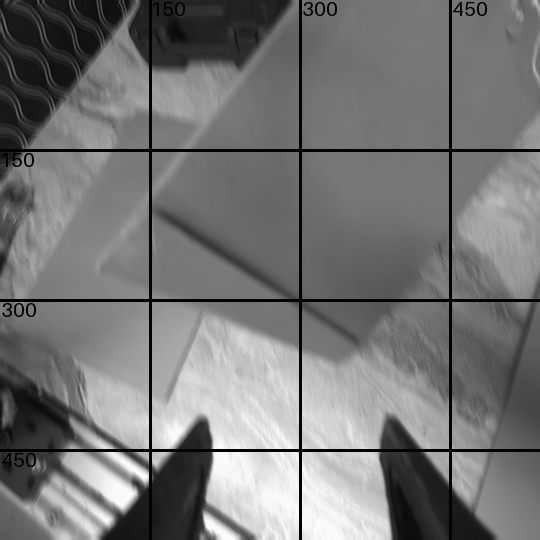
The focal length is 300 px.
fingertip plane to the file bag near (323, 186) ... 10.0 cm
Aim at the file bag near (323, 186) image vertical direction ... Up
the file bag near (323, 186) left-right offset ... 1.3 cm to the right
